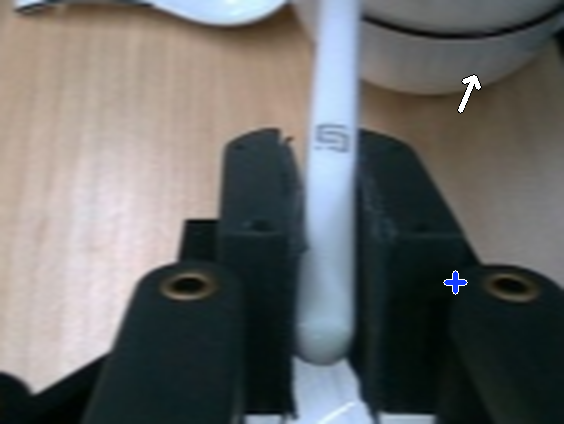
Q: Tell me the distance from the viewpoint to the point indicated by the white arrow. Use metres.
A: 0.241 metres
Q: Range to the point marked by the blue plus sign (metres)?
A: 0.076 metres
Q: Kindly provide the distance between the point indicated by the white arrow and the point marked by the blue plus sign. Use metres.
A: 0.182 metres
